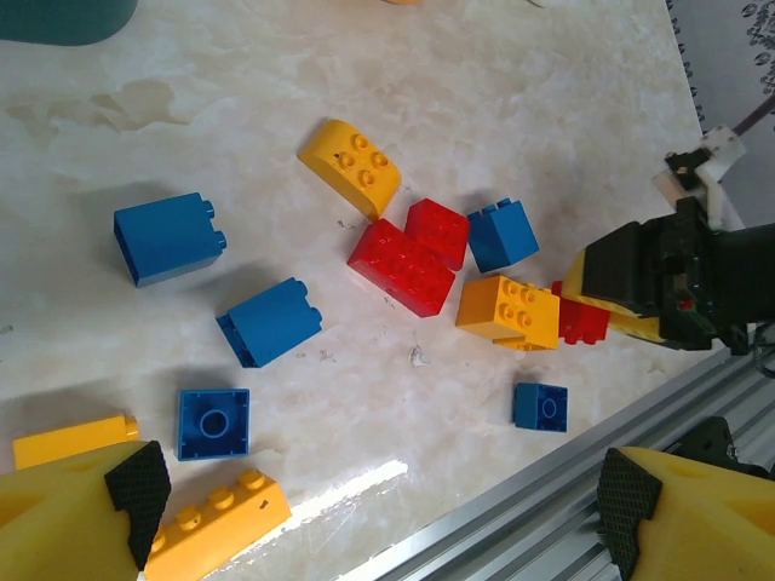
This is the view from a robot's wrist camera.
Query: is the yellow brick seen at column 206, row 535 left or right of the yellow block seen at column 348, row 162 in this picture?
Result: Left
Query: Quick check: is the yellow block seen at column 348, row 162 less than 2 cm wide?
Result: No
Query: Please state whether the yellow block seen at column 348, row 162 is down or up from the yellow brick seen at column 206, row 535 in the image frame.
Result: Up
